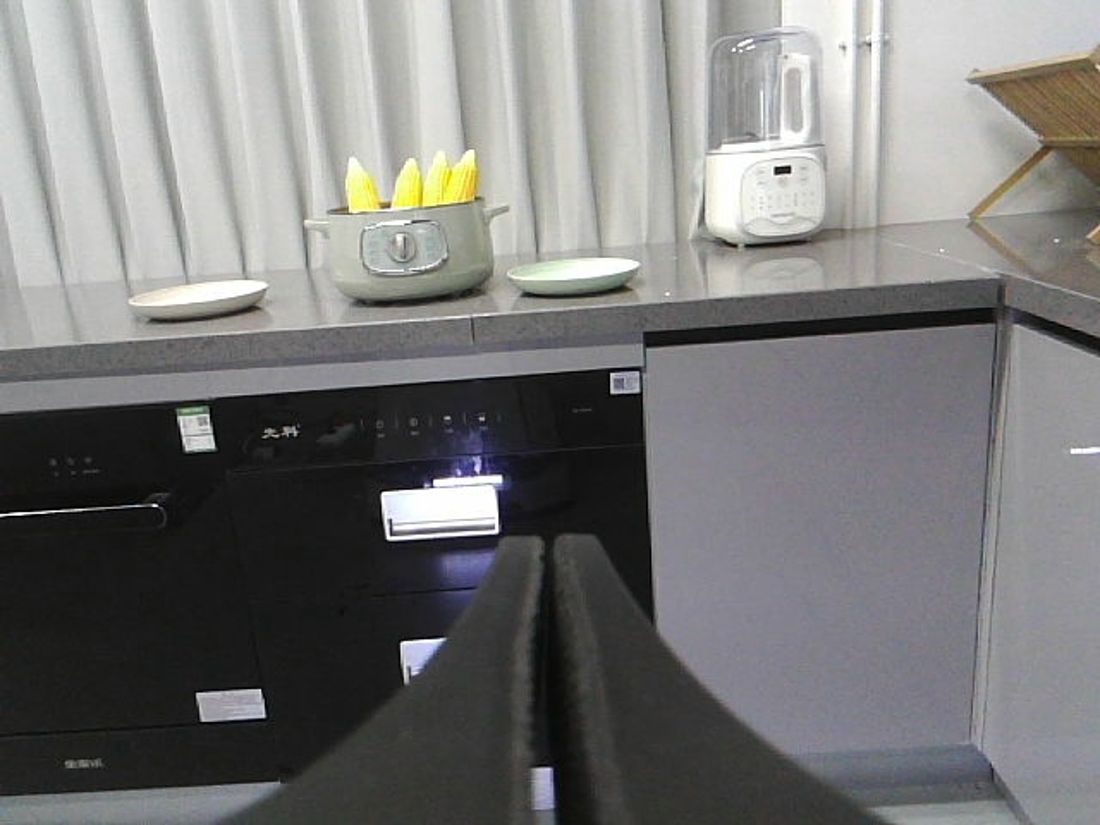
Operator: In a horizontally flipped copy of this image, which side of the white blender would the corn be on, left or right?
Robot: right
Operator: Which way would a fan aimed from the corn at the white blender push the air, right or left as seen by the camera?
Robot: right
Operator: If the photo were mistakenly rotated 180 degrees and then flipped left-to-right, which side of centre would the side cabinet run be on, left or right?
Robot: right
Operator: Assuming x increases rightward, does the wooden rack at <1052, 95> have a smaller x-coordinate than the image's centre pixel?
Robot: no
